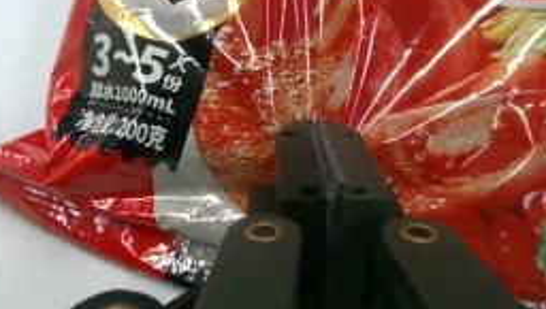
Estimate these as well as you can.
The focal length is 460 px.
Does point <1, 131> or the packet at <429, 79> sit farther from the camera?
Point <1, 131>, by depth.
Does point <297, 79> or point <263, 229> sit farther from the camera?
Point <297, 79>, by depth.
depth of point <109, 82>
[cm]
About 10.8 cm.
How far from the camera would you say point <173, 152> is? [cm]
About 10.3 cm.
Could you check if point <184, 73> is closer to the camera than 16 cm? Reply YES or NO.
YES
